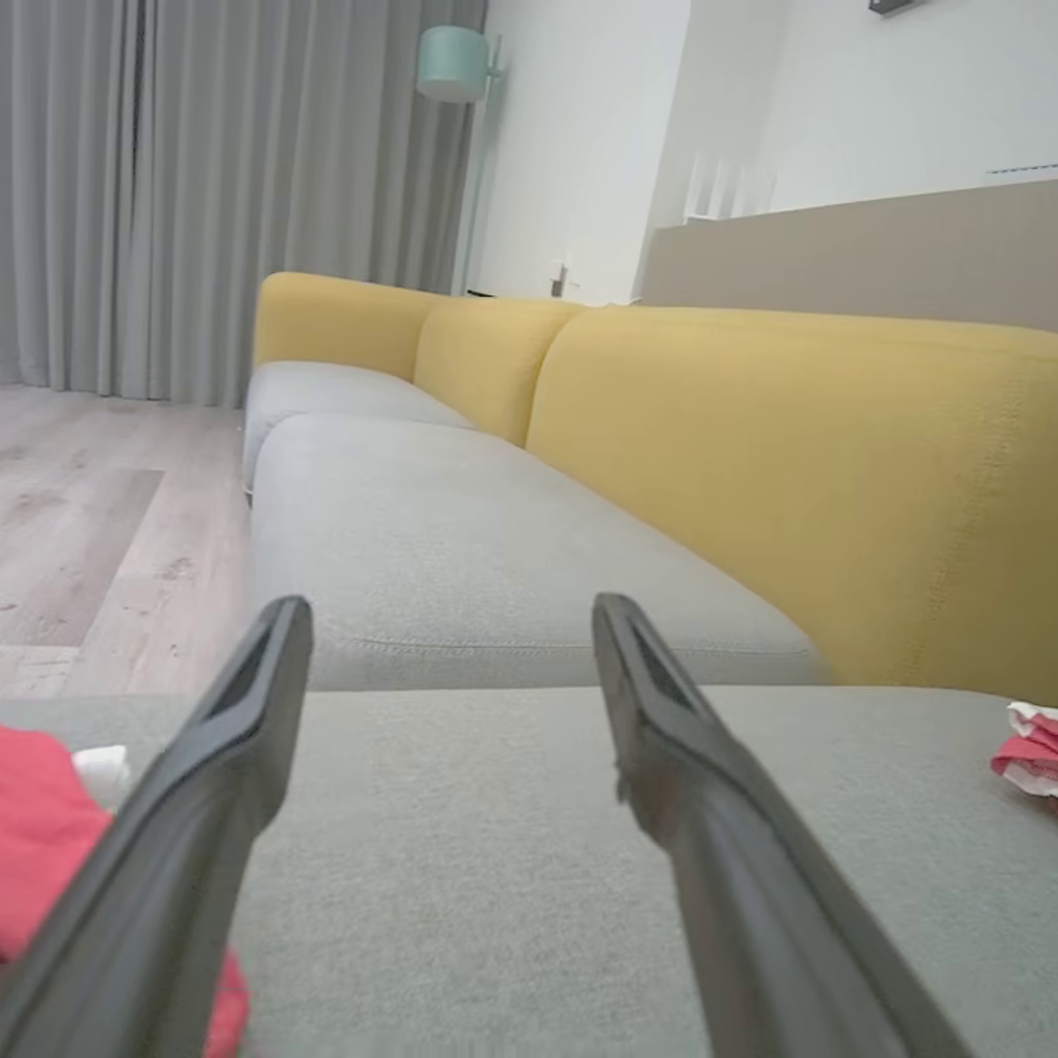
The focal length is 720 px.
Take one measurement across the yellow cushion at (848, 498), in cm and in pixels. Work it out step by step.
Real span ≈ 40.8 cm
Edges: (830, 662), (869, 319)
Apparent span = √((869 - 830)² + (662 - 319)²) = 345 px
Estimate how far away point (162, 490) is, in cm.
204.8
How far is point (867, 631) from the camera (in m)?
0.75
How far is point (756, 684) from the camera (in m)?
0.70
